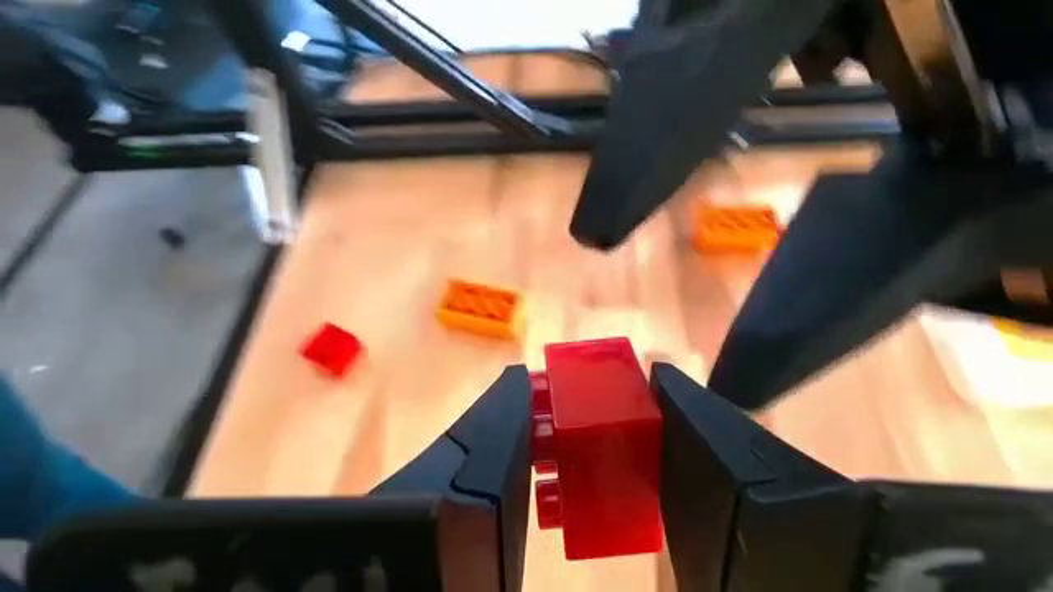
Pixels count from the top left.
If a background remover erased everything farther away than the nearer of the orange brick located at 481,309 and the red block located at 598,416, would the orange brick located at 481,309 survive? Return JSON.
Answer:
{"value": "no"}
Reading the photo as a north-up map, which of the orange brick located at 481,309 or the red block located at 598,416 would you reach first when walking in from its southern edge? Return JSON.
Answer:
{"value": "the red block"}
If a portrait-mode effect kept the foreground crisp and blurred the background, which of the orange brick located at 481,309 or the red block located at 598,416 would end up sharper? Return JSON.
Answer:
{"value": "the red block"}
